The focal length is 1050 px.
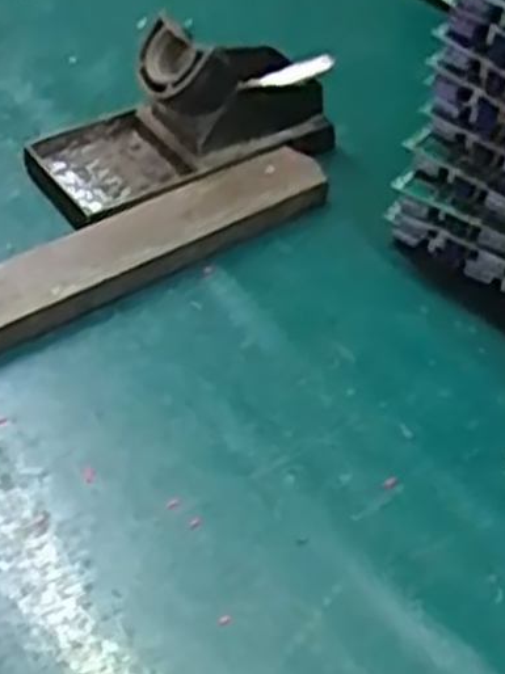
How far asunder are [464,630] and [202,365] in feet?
0.522

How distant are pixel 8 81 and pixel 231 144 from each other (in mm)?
147

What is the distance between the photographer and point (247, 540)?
0.389 m

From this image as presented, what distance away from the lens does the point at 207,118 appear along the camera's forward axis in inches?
20.57

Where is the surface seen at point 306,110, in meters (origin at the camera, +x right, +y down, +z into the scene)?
(0.027, -0.116, 0.550)

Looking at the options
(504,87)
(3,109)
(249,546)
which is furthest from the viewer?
(3,109)

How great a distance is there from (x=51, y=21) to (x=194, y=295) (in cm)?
25.4

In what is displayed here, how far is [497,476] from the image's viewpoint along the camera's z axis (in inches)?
16.57

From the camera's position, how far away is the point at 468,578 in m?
0.384

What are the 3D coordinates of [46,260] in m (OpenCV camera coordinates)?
(-0.092, -0.034, 0.468)

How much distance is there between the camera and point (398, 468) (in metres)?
0.420

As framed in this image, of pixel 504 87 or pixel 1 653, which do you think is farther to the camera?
pixel 504 87

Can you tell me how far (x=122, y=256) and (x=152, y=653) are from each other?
19.2 cm

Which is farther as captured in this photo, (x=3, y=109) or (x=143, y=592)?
(x=3, y=109)

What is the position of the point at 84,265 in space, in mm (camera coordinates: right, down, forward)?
(-75, -32, 469)

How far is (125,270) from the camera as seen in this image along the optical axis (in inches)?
18.81

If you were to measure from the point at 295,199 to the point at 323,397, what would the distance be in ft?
0.395

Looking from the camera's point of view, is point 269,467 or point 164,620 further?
point 269,467

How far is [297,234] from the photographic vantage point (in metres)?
0.516

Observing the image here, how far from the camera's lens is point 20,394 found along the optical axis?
1.435ft

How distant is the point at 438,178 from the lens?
0.483 m

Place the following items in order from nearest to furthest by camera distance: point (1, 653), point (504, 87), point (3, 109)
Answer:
point (1, 653) < point (504, 87) < point (3, 109)
